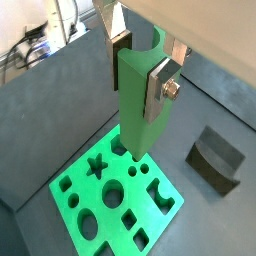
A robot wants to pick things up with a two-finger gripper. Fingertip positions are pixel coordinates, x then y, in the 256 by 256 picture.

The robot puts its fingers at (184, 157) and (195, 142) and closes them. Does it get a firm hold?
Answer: No

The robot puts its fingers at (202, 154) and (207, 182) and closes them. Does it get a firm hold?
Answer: Yes

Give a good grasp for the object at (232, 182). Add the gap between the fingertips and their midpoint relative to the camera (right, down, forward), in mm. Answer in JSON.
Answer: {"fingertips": [[211, 188], [218, 167]], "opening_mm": 56, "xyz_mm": [236, 95, 407]}

